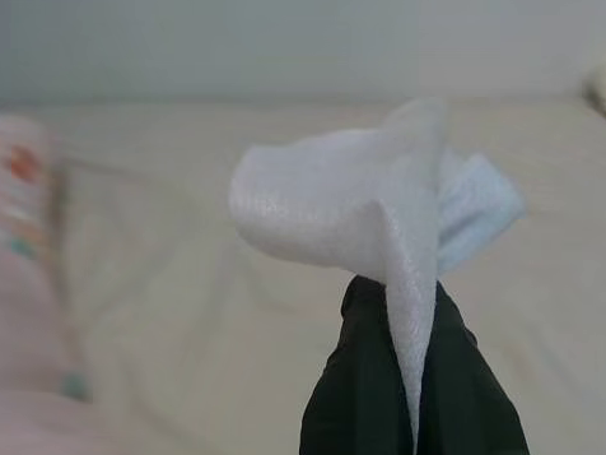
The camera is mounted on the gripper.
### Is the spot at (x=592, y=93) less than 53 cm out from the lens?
No

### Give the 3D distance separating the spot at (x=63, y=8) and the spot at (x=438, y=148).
About 98.5 cm

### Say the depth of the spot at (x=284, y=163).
About 11.7 cm

